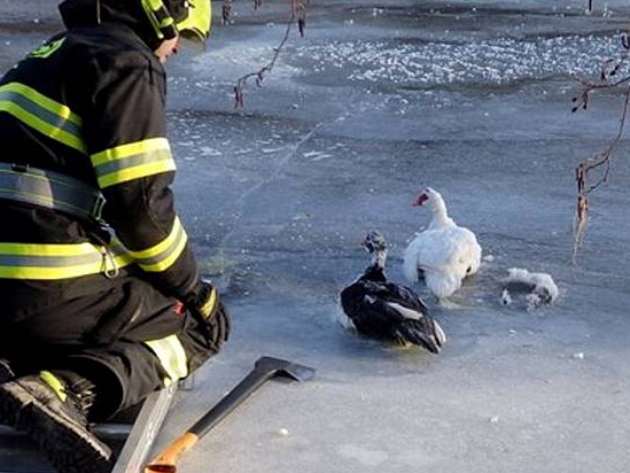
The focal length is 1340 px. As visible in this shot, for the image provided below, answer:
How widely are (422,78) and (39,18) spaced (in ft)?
12.8

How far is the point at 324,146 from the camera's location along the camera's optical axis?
750cm

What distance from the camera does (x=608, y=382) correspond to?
176 inches

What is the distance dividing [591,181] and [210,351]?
3.29m

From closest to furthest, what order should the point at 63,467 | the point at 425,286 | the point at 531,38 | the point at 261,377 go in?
1. the point at 63,467
2. the point at 261,377
3. the point at 425,286
4. the point at 531,38

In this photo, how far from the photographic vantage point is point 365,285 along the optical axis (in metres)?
4.74

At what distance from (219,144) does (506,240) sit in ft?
6.80

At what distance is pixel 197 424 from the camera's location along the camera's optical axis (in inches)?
157

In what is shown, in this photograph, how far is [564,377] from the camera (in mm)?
4505

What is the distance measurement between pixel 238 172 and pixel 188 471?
325 cm

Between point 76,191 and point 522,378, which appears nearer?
point 76,191

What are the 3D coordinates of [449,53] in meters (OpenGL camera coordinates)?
(1.02, 1.39, -10.22)

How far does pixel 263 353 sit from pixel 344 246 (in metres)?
1.28

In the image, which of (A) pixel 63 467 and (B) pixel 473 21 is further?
(B) pixel 473 21

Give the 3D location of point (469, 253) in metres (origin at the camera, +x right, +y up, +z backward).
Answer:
(0.60, -0.07, -5.26)

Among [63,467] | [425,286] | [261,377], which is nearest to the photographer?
[63,467]

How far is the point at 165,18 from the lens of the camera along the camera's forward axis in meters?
3.91

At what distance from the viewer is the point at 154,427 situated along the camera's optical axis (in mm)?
3891

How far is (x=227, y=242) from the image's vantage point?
5816mm

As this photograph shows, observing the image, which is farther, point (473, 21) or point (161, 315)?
point (473, 21)

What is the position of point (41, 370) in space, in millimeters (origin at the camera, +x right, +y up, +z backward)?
(-787, -385, -3851)

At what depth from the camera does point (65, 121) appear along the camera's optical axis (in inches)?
145

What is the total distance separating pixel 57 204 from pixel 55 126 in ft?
0.71
